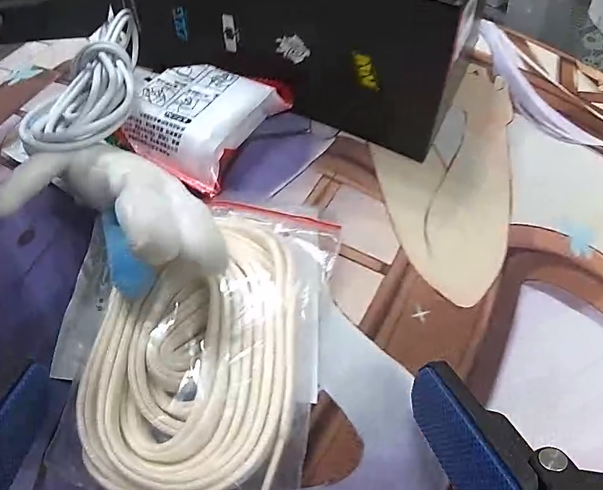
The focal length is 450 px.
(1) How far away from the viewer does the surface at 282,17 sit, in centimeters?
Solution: The camera is 16.2 centimeters from the surface at 282,17.
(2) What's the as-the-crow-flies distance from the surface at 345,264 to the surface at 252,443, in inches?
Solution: Close to 2.9 inches.
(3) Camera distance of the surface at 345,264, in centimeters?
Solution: 15.4 centimeters or so.
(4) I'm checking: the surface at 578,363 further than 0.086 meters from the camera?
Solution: yes
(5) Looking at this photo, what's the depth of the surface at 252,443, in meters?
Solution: 0.098 meters.
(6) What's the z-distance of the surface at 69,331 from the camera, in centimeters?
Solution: Approximately 13.3 centimeters.
